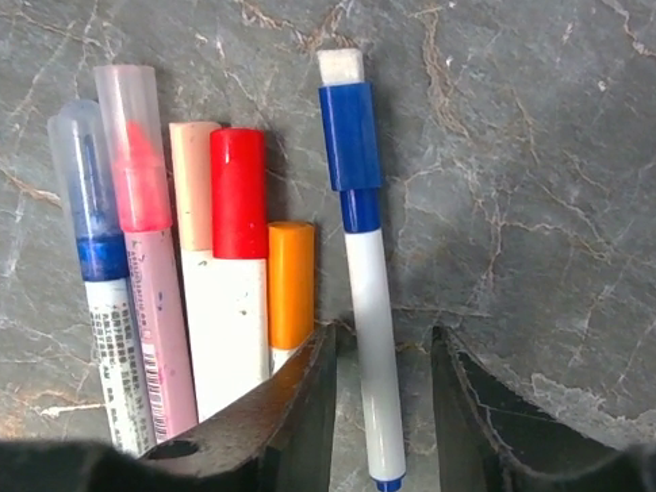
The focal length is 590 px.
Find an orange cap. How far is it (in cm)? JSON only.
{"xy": [291, 264], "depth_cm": 14.0}
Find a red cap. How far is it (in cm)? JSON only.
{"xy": [238, 183], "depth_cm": 13.4}
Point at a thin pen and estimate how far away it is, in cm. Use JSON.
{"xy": [378, 392], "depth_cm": 14.6}
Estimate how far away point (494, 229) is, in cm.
14.5
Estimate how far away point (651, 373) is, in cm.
15.2
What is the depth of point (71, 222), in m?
0.152
